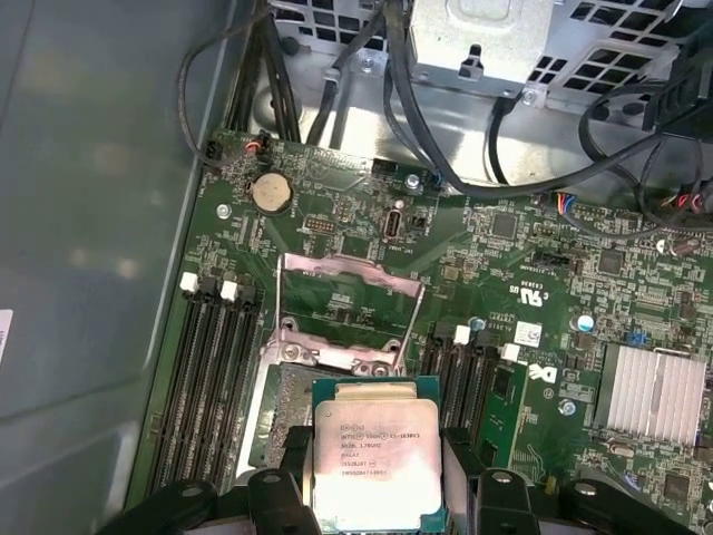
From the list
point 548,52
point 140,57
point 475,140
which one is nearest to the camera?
point 140,57

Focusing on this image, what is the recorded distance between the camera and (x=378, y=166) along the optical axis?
9.08 inches

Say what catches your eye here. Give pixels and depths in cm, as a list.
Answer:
- cpu cover [349,268]: 23.1 cm

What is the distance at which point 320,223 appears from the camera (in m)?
0.23

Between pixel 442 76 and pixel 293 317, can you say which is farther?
pixel 293 317

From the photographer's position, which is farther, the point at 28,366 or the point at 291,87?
the point at 291,87

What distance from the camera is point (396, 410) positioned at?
0.15m

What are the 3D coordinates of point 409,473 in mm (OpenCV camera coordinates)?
(19, 68, 149)

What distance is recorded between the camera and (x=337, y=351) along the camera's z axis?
21.6 centimetres

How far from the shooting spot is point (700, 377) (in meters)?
0.22

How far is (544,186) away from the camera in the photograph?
0.729ft

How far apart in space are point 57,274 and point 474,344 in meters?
0.17

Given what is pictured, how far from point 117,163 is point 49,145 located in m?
0.04

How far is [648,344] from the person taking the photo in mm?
226

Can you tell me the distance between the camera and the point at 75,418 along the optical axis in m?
0.17

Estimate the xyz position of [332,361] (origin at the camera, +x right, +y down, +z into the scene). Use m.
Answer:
(-0.011, 0.044, 0.220)

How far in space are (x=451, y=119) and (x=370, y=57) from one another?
0.06 m
